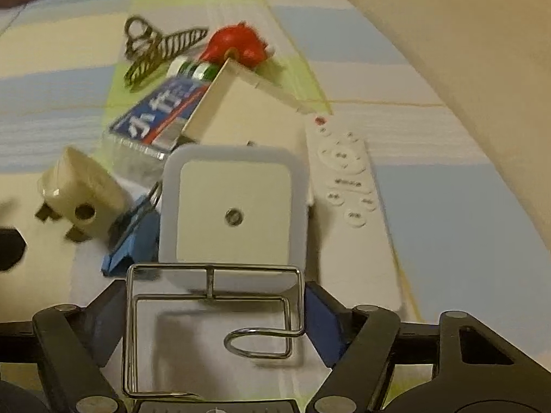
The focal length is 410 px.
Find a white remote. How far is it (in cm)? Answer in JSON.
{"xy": [357, 270], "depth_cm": 18.2}
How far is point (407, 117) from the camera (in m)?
0.300
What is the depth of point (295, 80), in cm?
33.7
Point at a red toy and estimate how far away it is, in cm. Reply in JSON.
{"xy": [239, 42], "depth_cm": 30.8}
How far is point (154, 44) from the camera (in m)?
0.337
